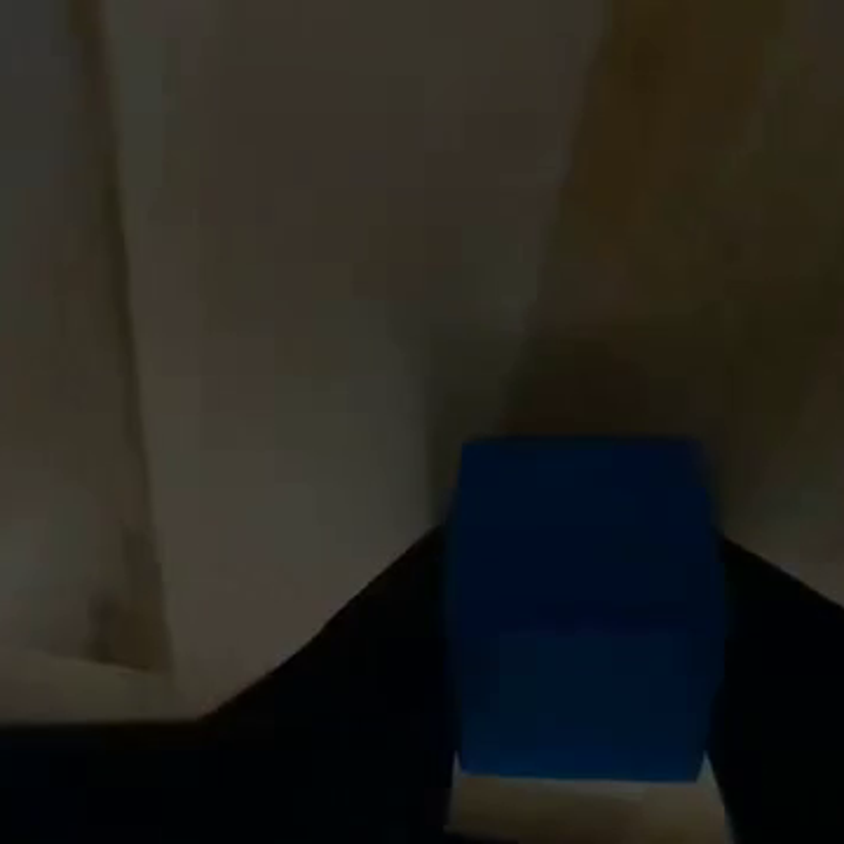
Does a 5 centimetres opening suffice to grasp the small blue cube across its width? (yes/no)
Answer: Yes
From where this photo was taken, how far away is the small blue cube? Reply in plain English.
Answer: The small blue cube sits about 7.9 centimetres away.
